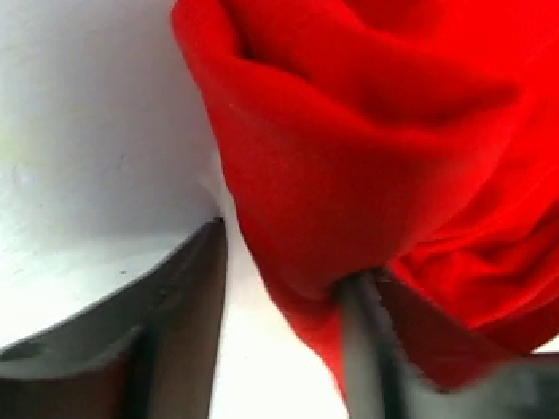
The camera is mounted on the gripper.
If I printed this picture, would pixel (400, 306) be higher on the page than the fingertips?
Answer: No.
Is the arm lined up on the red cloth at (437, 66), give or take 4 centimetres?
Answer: No.
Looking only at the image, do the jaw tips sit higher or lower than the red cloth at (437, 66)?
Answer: Lower.
